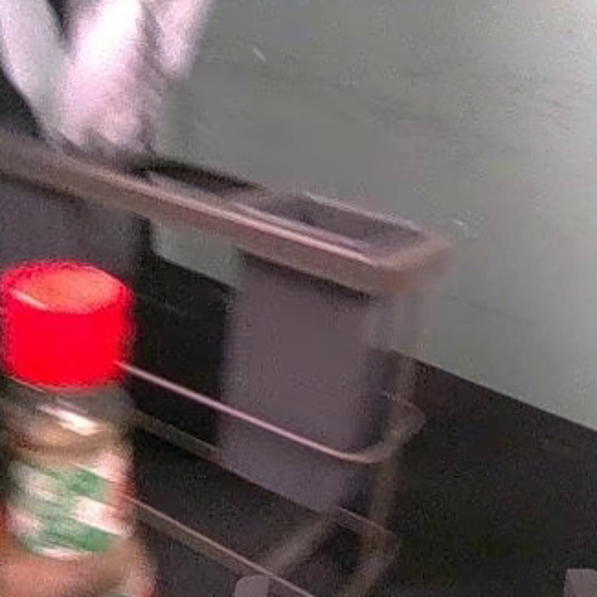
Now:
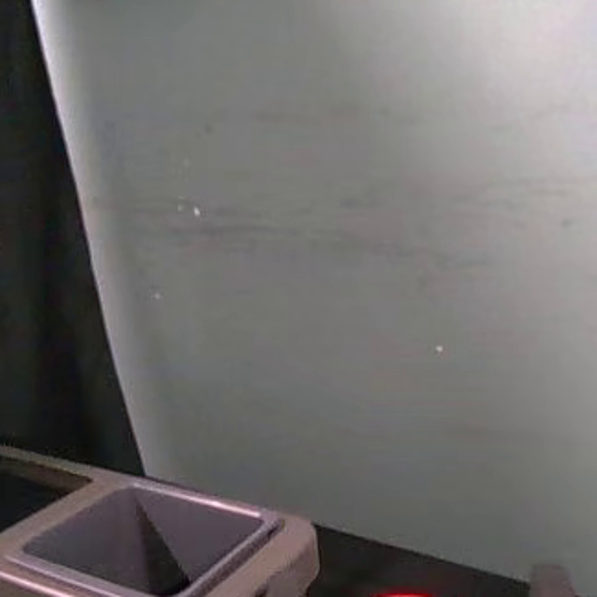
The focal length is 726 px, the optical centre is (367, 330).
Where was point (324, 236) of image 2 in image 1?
[376, 100]
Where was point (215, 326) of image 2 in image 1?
[252, 167]
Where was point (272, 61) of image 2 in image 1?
out of view
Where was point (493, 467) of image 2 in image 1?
[483, 338]
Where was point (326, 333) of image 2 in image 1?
[357, 192]
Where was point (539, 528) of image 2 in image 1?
hidden
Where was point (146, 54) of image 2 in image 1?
out of view
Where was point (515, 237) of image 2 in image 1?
[553, 135]
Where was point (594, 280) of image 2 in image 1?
out of view
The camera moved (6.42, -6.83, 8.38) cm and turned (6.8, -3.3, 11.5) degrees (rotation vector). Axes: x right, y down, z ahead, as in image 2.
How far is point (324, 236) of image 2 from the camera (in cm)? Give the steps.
Match in image 1: (376, 100)
Lens distortion: small
Corrected for the turn = (376, 100) rotated by (-6.8, 3.3, -11.5) degrees = (380, 190)
Shift in x = 380 - 324 = 56 px
Pixels from centre = 380 - 367 = 13 px
Depth = (focal length · move right - pixels from centre · move ahead) / shift = (726 · 6.42 - 13 · 8.38) / 56 = (4660.92 - 108.94) / 56 = 4551.98 / 56 = 81.3 cm
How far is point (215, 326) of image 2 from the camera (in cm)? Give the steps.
Match in image 1: (252, 167)
Lens distortion: small
Corrected for the turn = (252, 167) rotated by (-6.8, 3.3, -11.5) degrees = (275, 277)
Shift in x = 275 - 215 = 60 px
Pixels from centre = 275 - 367 = -92 px
Depth = (focal length · move right - pixels from centre · move ahead) / shift = (726 · 6.42 - (-92) · 8.38) / 60 = (4660.92 - (-770.96)) / 60 = 5431.88 / 60 = 90.5 cm
